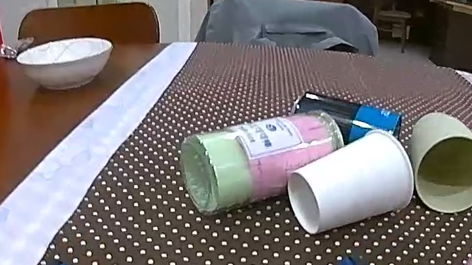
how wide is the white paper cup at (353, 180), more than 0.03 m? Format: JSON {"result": true}
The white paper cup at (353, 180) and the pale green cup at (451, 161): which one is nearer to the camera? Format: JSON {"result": "white paper cup"}
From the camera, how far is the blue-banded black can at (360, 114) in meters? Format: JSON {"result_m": 0.363}
